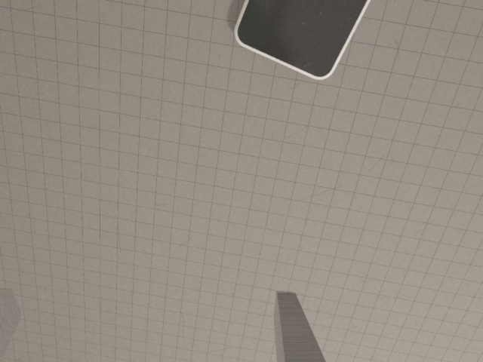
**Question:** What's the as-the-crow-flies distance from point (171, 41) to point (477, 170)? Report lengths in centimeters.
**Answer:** 23.2 centimeters

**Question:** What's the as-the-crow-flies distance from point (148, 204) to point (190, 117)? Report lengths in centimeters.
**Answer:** 8.3 centimeters

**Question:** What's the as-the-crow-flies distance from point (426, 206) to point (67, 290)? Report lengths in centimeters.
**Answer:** 31.7 centimeters

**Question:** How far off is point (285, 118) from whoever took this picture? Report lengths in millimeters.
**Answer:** 294 millimeters

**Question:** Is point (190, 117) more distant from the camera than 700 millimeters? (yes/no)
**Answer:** No

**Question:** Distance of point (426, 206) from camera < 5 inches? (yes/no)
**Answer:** No

